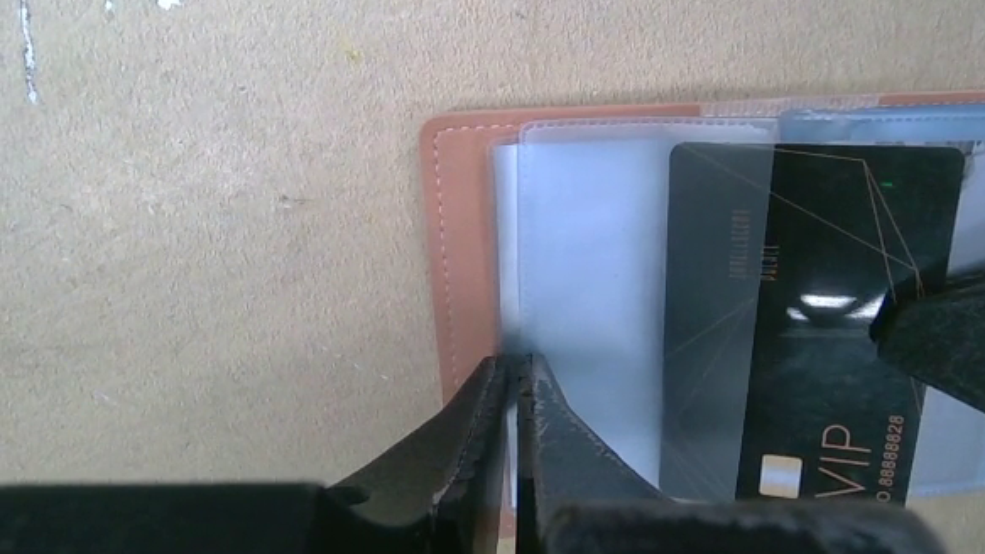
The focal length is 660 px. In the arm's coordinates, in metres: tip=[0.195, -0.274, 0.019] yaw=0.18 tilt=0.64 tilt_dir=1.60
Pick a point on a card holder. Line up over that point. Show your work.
Card holder: pixel (460, 272)
Spot straight below the gripper: (511, 360)
Gap right in the picture ≈ -0.011 m
Gap up in the picture ≈ 0.021 m
Picture right, in the arm's axes = (cos(yaw), sin(yaw)) = (cos(0.18), sin(0.18)) = (0.984, 0.179)
Picture up, in the arm's axes = (-sin(yaw), cos(yaw)) = (-0.179, 0.984)
Move = gap right * picture right + gap up * picture up = -0.011 * (0.984, 0.179) + 0.021 * (-0.179, 0.984) = (-0.015, 0.019) m
New position = tip + move = (0.195, -0.274) + (-0.015, 0.019) = (0.180, -0.255) m
Length of the move = sqrt((-0.015)^2 + 0.019^2) = 0.024 m
Already lined up (within 0.02 m)? 0.024 >= 0.02, so no
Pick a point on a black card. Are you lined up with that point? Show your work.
Black card: pixel (794, 306)
Spot straight below the gripper: (511, 360)
Gap right in the picture ≈ 0.062 m
Gap up in the picture ≈ 0.015 m
Picture right, in the arm's axes = (cos(yaw), sin(yaw)) = (cos(0.18), sin(0.18)) = (0.984, 0.179)
Picture up, in the arm's axes = (-sin(yaw), cos(yaw)) = (-0.179, 0.984)
Move = gap right * picture right + gap up * picture up = 0.062 * (0.984, 0.179) + 0.015 * (-0.179, 0.984) = (0.058, 0.026) m
New position = tip + move = (0.195, -0.274) + (0.058, 0.026) = (0.253, -0.248) m
Length of the move = sqrt(0.058^2 + 0.026^2) = 0.064 m
Lined up (within 0.02 m)? 0.064 >= 0.02, so no
